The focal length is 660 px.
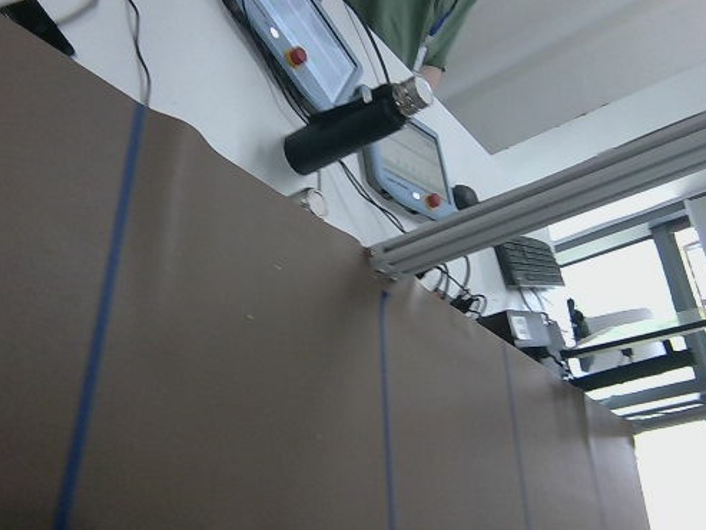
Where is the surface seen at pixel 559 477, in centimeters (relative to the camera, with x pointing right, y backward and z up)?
(36.5, -119.1, -37.7)

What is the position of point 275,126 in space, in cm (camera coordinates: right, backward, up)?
(-11.4, -97.5, 20.4)

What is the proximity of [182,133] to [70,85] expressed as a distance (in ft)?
0.381

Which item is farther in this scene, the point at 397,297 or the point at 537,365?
the point at 537,365

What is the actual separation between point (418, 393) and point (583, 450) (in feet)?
2.143

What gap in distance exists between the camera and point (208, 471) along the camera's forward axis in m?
0.540

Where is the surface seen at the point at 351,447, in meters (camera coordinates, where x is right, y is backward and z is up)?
(-0.002, -0.708, -0.193)

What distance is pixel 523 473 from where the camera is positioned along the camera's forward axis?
3.498 ft

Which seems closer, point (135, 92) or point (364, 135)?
point (135, 92)

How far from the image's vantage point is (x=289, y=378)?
658mm

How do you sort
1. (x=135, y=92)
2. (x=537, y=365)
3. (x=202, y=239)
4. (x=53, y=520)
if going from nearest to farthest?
(x=53, y=520), (x=202, y=239), (x=135, y=92), (x=537, y=365)

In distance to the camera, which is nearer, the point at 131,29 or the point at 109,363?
the point at 109,363

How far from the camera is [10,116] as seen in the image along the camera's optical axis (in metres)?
0.485

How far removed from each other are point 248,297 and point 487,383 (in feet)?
1.779

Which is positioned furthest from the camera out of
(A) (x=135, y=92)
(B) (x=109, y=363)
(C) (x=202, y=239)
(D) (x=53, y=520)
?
(A) (x=135, y=92)

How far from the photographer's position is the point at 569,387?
1.402 metres

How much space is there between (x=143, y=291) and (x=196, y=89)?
399mm

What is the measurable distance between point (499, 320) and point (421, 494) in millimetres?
637

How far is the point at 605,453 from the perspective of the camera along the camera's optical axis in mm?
1467

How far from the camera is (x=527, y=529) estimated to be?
1.017 metres

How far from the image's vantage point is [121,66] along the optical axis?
2.463 ft

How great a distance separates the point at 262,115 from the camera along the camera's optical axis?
0.956 metres

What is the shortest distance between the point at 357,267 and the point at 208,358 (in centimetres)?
29.7
